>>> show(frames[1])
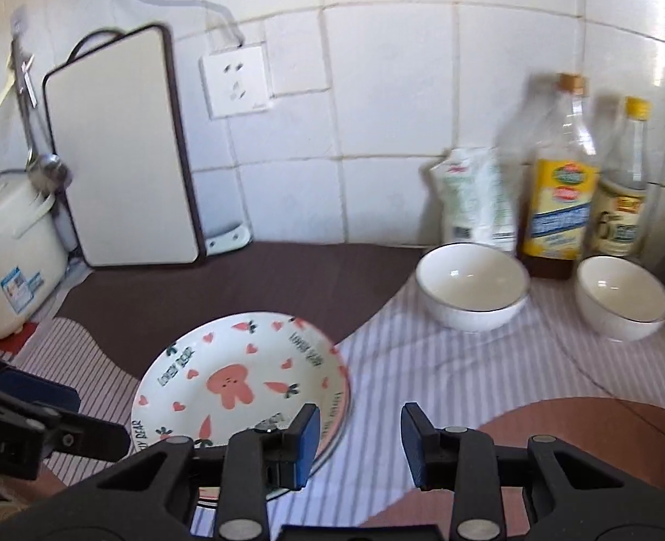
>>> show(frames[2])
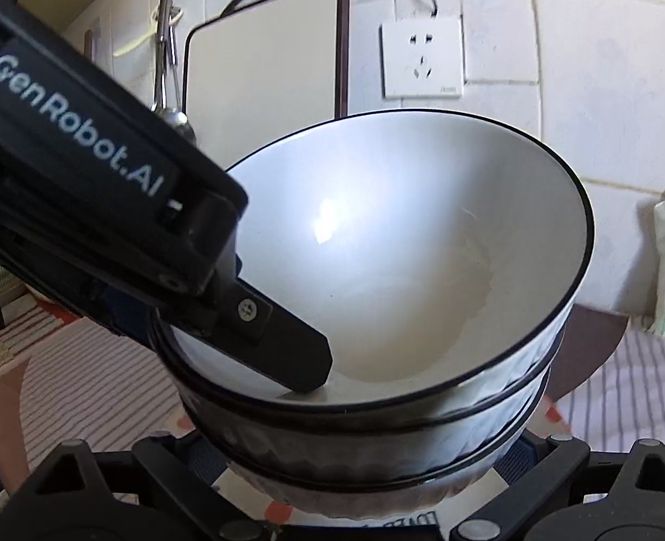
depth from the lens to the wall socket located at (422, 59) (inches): 15.1
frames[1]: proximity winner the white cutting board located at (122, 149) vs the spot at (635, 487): spot at (635, 487)
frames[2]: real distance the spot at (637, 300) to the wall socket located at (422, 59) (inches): 13.5
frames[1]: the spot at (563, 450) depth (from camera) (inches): 2.9
